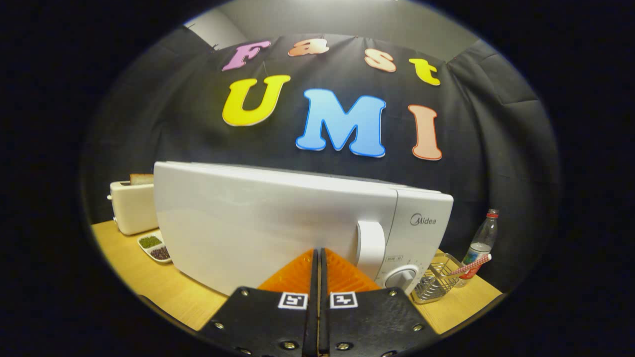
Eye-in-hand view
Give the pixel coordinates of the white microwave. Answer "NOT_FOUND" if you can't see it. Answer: [258, 223]
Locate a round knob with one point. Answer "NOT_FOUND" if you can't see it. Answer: [401, 278]
